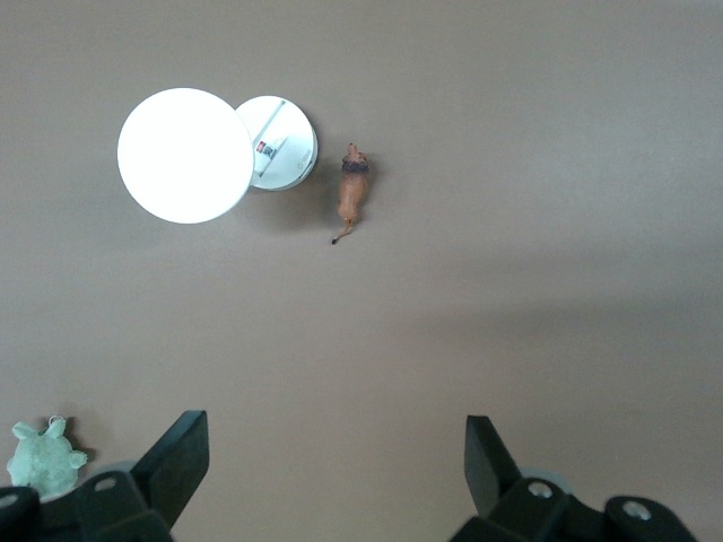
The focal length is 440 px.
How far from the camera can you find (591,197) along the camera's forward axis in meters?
0.592

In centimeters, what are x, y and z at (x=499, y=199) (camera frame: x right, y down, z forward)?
(18.4, -10.4, 59.6)

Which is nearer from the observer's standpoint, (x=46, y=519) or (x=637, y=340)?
(x=46, y=519)

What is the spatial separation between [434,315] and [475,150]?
9.13 inches

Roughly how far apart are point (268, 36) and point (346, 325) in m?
0.404

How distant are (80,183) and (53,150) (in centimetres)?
5.7

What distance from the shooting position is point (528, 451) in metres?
0.637

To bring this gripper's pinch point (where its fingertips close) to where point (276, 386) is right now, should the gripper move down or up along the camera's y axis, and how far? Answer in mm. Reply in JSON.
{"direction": "down", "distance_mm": 99}

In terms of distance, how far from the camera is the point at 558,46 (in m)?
0.570

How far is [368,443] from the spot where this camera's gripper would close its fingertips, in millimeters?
512

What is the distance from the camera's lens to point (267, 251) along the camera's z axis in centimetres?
61.2

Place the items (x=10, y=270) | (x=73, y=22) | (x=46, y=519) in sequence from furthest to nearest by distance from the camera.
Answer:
(x=10, y=270)
(x=73, y=22)
(x=46, y=519)

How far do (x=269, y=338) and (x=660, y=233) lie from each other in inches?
22.17

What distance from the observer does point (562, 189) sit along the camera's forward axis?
59.2 cm

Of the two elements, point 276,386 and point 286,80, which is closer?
point 286,80

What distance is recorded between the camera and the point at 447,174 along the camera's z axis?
593 mm

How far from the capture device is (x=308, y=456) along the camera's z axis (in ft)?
2.123

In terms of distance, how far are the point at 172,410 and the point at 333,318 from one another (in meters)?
0.279

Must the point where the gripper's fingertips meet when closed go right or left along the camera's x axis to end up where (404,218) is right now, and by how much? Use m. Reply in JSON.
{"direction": "right", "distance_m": 0.065}

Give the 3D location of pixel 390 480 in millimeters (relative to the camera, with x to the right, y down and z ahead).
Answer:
(38, 304, 648)

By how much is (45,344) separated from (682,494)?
961 mm

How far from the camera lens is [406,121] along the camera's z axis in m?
0.586

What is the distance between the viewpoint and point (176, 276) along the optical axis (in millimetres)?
620

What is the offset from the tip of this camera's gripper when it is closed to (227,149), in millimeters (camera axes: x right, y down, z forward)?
(-111, -173, 220)

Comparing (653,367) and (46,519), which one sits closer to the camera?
(46,519)

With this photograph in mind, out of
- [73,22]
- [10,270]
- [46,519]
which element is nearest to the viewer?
[46,519]

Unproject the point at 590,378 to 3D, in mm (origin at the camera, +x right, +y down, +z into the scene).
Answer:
(322, 147, 622)
